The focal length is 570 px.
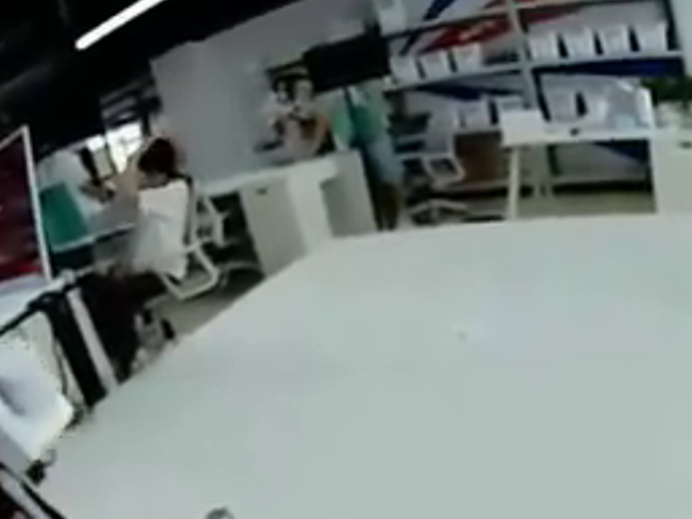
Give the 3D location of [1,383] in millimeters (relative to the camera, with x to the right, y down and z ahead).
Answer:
(-220, 70, 312)

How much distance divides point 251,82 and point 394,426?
6.242m

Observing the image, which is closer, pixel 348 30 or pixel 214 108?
pixel 348 30

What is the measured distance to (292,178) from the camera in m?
3.807

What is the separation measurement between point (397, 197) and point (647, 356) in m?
4.092

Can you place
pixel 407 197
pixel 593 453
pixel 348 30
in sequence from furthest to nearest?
pixel 348 30 → pixel 407 197 → pixel 593 453

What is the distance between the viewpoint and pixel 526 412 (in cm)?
50.3

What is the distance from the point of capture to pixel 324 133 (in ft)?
15.526

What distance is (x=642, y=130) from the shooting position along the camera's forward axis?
2774 millimetres

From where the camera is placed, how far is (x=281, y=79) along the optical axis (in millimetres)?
6027

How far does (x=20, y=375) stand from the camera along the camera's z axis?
1.050 feet

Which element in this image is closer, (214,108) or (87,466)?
(87,466)

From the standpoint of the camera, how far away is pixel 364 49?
161.18 inches

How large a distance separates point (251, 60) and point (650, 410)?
6.416m

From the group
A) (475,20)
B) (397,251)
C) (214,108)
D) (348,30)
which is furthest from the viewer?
(214,108)

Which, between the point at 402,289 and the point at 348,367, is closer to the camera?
the point at 348,367

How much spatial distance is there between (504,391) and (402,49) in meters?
5.716

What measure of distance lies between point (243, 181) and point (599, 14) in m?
3.658

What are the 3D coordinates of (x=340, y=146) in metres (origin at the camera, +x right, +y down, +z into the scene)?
(-0.028, -0.919, 4.568)

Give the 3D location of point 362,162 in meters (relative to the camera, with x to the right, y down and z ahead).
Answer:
(0.137, -0.774, 4.500)

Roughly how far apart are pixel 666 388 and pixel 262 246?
11.777ft

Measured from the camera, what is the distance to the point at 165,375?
80.4 centimetres

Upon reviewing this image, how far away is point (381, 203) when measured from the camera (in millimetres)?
4606
